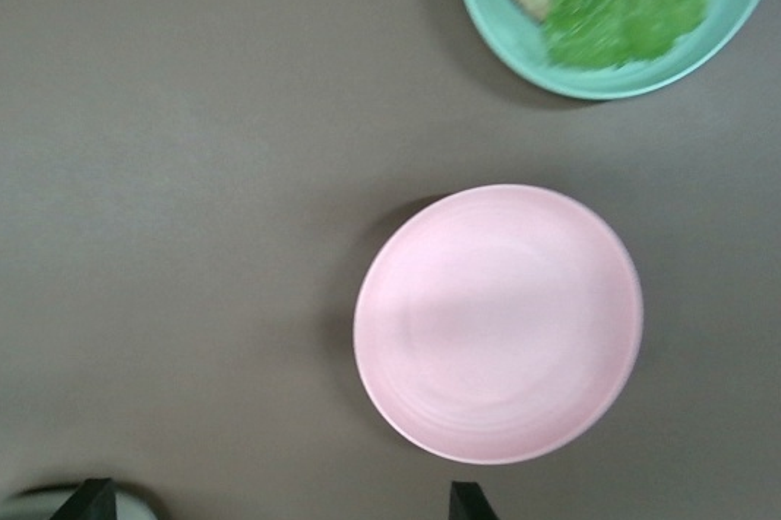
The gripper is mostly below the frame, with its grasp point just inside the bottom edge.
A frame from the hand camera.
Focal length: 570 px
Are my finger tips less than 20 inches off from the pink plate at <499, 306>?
Yes.
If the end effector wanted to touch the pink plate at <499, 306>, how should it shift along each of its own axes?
5.6 inches to the right, 1.5 inches up, 9.8 inches forward.
